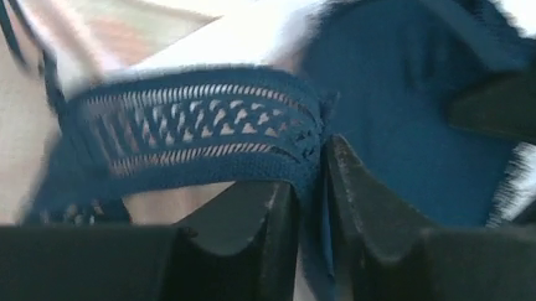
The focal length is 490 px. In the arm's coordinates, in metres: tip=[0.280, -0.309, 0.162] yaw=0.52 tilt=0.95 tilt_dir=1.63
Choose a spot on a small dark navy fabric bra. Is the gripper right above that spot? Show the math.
Small dark navy fabric bra: pixel (400, 42)
Where the gripper would land: (184, 103)
Gap right in the picture ≈ 0.046 m
Gap up in the picture ≈ 0.031 m
Picture right, in the arm's axes = (cos(yaw), sin(yaw)) = (cos(0.52), sin(0.52)) = (0.868, 0.497)
Picture up, in the arm's axes = (-sin(yaw), cos(yaw)) = (-0.497, 0.868)
Move = gap right · picture right + gap up · picture up = 0.046 · (0.868, 0.497) + 0.031 · (-0.497, 0.868) = (0.025, 0.050) m
Goal = tip + move = (0.280, -0.309) + (0.025, 0.050) = (0.305, -0.259) m
Distance to move = √(0.025² + 0.050²) = 0.056 m
Lined up (within 0.02 m)? 0.056 ≥ 0.02, so no
